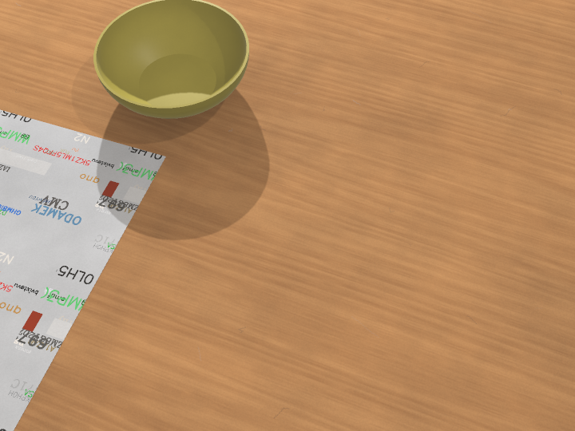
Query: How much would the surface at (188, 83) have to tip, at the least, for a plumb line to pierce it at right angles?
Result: 0 degrees
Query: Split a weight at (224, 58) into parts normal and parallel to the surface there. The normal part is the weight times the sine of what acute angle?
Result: 52 degrees
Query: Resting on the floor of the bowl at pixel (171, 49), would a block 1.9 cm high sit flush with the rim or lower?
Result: yes
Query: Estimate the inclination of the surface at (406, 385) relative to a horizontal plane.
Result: 0 degrees
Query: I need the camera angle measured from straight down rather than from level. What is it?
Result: 33 degrees
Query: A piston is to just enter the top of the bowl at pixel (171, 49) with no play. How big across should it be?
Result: 9.3 cm
